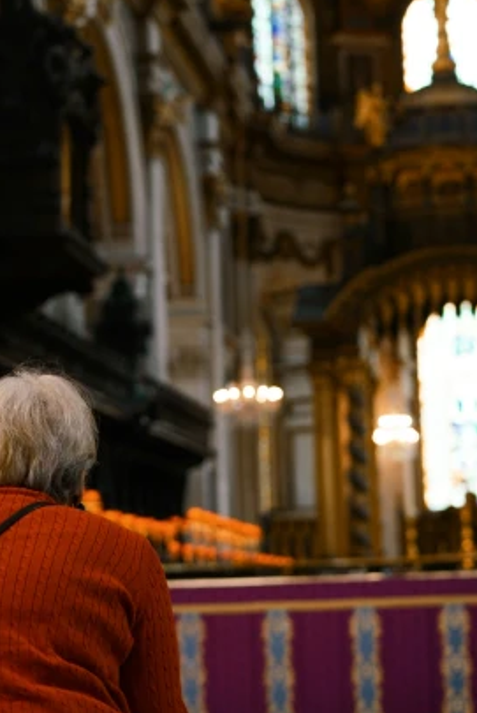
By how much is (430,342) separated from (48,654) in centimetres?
2993

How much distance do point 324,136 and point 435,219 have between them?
5.75m

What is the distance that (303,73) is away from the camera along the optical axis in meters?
35.9

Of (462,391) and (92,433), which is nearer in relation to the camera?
(92,433)

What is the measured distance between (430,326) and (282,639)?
904 inches

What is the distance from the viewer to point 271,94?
34.9m

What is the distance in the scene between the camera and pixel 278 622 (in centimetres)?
999

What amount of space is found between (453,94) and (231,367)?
19.9 ft

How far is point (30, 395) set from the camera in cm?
281

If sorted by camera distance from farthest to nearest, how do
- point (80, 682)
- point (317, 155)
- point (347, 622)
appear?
point (317, 155), point (347, 622), point (80, 682)

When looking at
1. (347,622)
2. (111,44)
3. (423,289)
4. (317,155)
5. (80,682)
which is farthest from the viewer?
(317,155)

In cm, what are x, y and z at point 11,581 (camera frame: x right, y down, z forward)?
(-29, 29, 262)

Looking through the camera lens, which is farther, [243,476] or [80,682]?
[243,476]

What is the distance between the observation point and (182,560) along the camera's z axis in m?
19.3

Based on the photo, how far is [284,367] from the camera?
3479 cm

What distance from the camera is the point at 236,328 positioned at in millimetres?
31606

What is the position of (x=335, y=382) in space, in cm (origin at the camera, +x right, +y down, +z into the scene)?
(141, 38, 2957)

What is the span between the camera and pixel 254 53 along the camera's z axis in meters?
34.6

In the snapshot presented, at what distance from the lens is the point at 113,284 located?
21.7 metres

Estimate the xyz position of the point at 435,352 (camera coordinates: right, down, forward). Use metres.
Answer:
(3.13, -0.06, 32.17)

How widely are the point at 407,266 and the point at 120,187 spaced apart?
669 centimetres

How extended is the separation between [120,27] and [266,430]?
11400 mm

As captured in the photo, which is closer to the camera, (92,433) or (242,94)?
(92,433)
